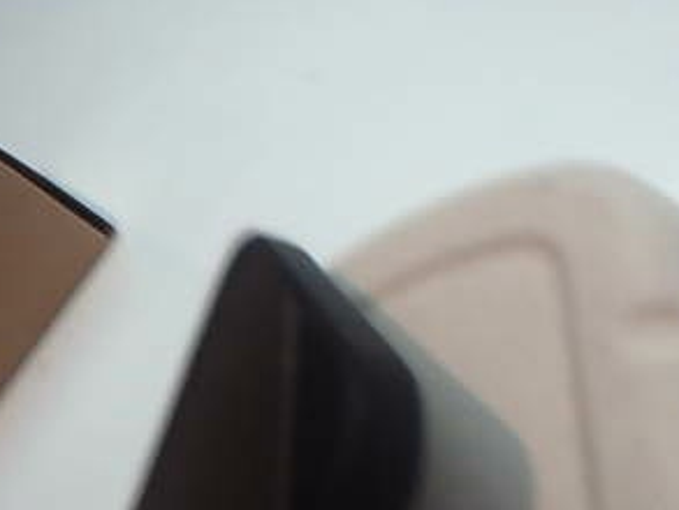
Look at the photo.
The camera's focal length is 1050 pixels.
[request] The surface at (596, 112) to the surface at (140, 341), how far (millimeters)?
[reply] I get 146 mm.
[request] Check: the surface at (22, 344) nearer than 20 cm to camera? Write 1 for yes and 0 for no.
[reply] 0
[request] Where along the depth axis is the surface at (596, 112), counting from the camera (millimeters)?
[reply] Roughly 239 mm.
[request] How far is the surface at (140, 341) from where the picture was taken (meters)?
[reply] I'd estimate 0.307 m.
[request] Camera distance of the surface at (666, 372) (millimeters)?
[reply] It's roughly 136 mm from the lens.
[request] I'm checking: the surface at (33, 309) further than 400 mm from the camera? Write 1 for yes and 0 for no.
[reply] 0
